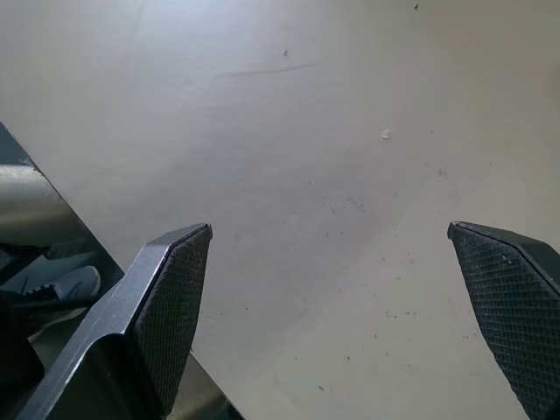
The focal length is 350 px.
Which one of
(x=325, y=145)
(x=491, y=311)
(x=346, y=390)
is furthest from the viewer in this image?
(x=325, y=145)

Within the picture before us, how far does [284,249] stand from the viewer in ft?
0.50

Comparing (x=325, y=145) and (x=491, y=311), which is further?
(x=325, y=145)

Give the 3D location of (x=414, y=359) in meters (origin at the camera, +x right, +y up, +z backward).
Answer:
(0.052, -0.057, -0.129)

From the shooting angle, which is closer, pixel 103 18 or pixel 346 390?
pixel 346 390

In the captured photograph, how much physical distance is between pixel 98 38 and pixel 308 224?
0.553 ft

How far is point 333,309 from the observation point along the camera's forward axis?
14.2 cm

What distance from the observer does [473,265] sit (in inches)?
3.56

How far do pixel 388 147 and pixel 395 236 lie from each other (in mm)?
47

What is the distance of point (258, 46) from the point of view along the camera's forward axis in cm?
19.8

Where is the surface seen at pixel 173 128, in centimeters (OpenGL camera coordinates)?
(-5.3, 4.2, -17.8)

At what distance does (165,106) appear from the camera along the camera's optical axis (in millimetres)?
184

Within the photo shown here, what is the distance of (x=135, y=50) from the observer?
19.9 centimetres

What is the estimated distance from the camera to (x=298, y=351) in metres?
0.14

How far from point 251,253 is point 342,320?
0.05m

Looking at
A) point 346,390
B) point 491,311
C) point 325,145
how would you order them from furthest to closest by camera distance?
point 325,145 → point 346,390 → point 491,311

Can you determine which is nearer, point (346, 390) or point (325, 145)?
point (346, 390)

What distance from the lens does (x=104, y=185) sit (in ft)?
0.55

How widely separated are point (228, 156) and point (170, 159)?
29 mm

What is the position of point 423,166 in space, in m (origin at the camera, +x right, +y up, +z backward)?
(0.071, 0.021, -0.165)

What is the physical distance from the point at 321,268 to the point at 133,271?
0.307 feet

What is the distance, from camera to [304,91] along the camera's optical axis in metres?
0.18

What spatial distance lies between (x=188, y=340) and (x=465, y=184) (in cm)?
14.2
